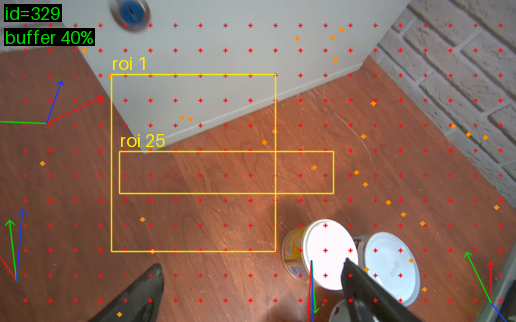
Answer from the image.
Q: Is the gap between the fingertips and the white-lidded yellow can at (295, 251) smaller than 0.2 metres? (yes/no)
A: Yes.
